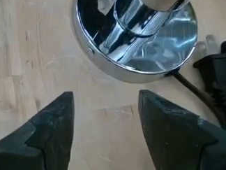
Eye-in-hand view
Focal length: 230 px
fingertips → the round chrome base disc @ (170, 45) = 84 millimeters.
